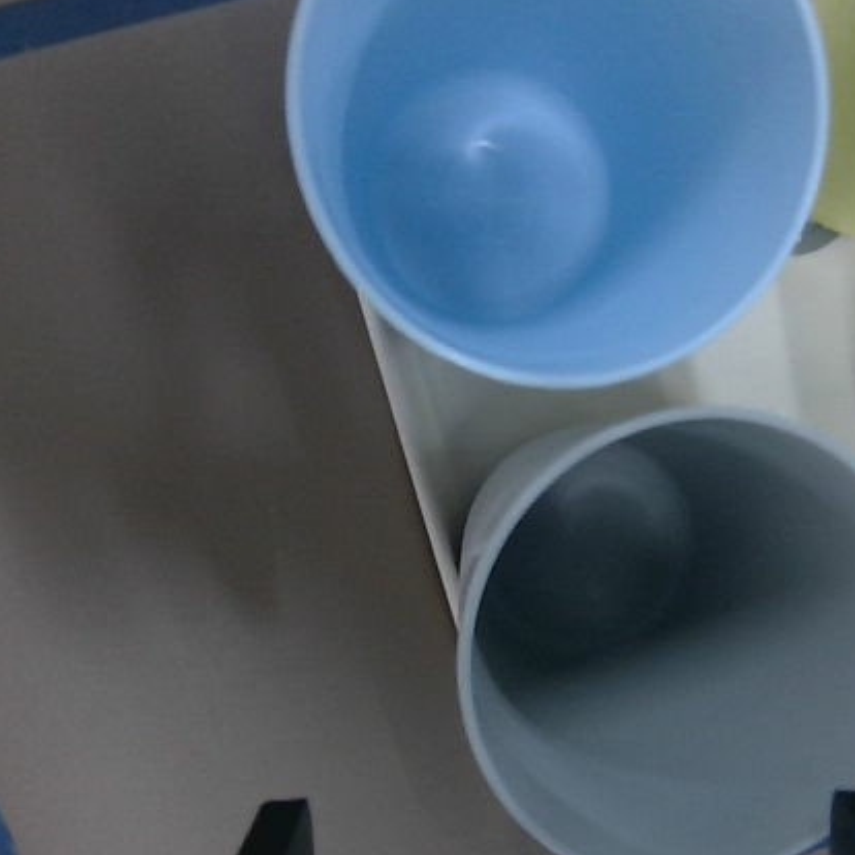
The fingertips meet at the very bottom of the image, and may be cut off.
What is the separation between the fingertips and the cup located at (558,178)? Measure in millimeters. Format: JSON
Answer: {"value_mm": 133}
